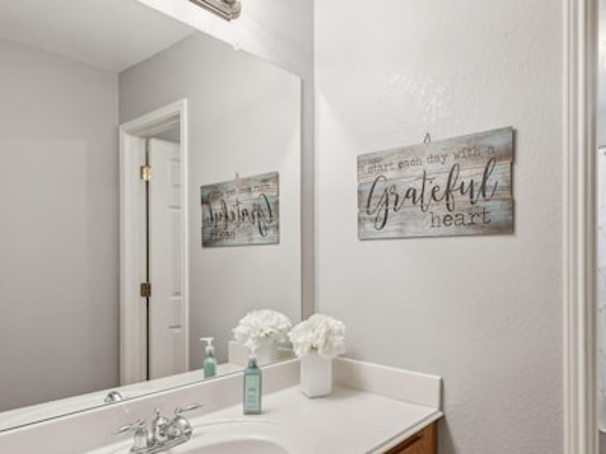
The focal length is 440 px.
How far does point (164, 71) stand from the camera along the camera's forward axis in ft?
4.32

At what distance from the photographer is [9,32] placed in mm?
1072

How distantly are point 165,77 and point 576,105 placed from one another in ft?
3.63

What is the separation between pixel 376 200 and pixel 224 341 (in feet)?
2.24

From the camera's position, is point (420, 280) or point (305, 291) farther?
point (305, 291)

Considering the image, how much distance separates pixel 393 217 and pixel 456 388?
1.87 feet

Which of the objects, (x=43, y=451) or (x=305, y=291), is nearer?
(x=43, y=451)

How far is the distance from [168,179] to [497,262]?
0.99 metres

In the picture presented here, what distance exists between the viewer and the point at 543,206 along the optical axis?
1112 millimetres

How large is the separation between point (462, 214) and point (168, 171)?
0.88 meters

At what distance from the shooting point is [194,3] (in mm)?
1391

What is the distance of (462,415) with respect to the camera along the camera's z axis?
47.9 inches

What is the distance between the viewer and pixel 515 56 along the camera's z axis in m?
1.19

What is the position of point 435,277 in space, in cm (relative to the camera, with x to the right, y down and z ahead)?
(41, 16, 130)

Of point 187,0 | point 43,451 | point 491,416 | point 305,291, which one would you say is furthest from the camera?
point 305,291

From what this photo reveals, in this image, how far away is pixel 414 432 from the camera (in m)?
1.13

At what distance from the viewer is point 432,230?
1.31 metres

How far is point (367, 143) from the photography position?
4.96ft

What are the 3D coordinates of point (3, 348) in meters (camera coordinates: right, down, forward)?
(-0.65, 0.27, 1.01)

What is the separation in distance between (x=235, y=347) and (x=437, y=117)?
0.98 metres

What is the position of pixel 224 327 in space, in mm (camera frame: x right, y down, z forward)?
(-248, 334, 1434)

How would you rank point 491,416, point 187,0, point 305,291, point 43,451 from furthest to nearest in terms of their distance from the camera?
point 305,291 → point 187,0 → point 491,416 → point 43,451
